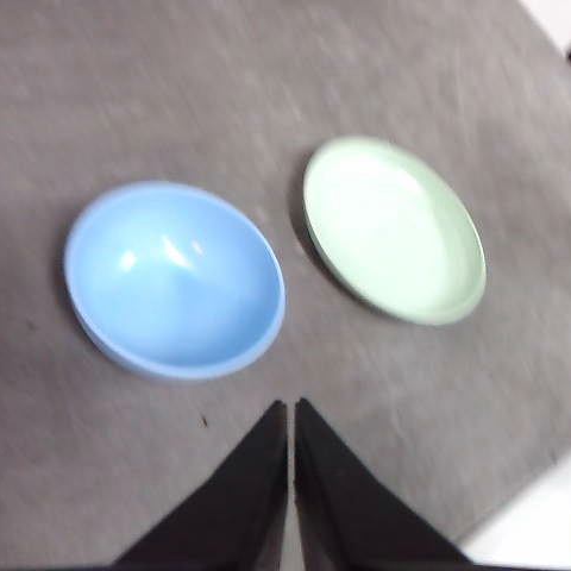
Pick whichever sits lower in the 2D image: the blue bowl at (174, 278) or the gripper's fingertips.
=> The gripper's fingertips
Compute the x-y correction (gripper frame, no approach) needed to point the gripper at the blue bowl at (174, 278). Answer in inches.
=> Left 3.3 inches / down 2.2 inches
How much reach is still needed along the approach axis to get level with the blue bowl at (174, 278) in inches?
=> 9.7 inches
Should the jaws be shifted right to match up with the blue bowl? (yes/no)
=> No
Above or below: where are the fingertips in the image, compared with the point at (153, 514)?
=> Above
